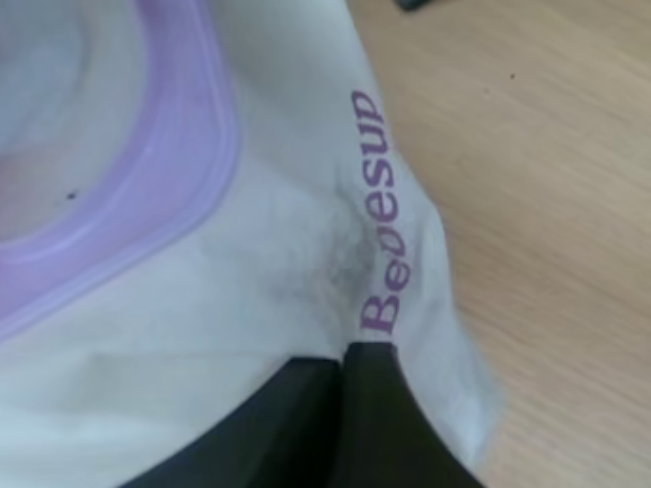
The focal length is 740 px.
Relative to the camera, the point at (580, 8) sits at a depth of 23.4 cm.
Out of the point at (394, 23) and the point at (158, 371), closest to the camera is the point at (158, 371).
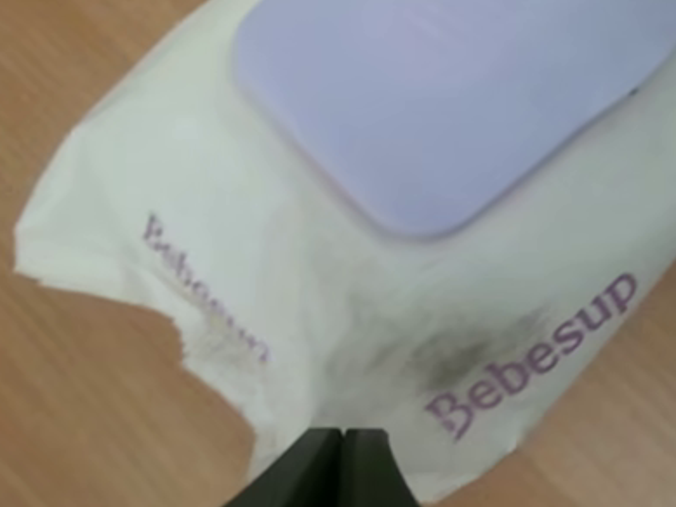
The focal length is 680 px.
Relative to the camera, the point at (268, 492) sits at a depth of 9.4 cm.
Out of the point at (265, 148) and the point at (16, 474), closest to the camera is the point at (265, 148).
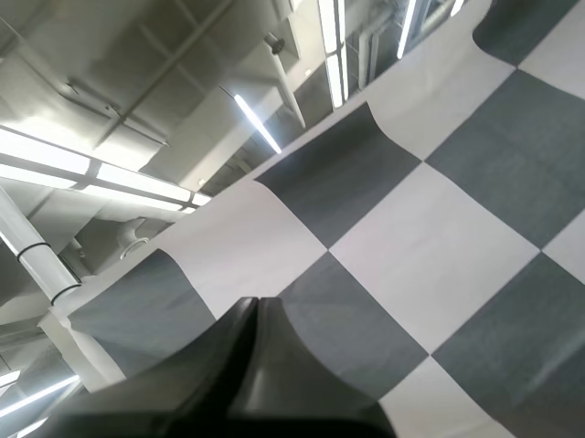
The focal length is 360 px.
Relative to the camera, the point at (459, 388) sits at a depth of 35.0 cm.
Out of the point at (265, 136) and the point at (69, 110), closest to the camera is the point at (69, 110).
